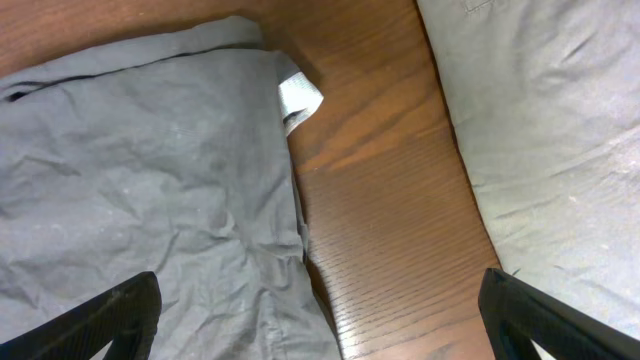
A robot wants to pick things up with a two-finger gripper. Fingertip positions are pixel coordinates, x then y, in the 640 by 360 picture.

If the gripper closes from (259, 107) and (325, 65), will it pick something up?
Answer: Yes

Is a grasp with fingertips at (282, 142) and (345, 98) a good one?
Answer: No

